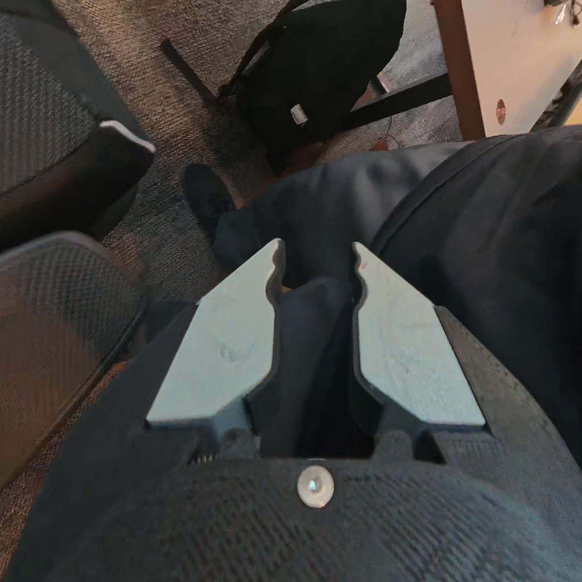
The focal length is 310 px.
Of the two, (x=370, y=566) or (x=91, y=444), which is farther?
(x=91, y=444)

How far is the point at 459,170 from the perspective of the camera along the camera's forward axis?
244 mm

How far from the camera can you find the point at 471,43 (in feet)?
1.10

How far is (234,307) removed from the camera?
0.10m

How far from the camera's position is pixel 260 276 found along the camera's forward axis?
108 mm

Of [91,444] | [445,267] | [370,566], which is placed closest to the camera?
[370,566]

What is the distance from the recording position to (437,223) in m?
0.23

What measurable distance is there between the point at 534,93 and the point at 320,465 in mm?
707

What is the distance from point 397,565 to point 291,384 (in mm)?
167

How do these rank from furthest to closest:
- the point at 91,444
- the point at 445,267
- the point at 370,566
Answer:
the point at 445,267, the point at 91,444, the point at 370,566

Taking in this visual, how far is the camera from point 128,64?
2.351ft

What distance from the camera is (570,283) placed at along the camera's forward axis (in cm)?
16.6

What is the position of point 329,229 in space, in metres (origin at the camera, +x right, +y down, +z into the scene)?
(0.049, -0.075, 0.357)

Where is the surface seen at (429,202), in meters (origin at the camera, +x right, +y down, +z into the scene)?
(0.116, -0.075, 0.240)

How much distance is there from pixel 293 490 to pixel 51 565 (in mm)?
36

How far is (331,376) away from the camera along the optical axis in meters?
0.20

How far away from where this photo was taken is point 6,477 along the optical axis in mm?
171

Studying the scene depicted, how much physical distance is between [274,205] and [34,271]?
1.315 ft

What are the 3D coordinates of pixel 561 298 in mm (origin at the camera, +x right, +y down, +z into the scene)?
(161, 4, 166)

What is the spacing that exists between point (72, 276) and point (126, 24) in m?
0.83

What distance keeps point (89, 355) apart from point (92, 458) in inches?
5.73

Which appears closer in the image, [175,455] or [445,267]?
[175,455]
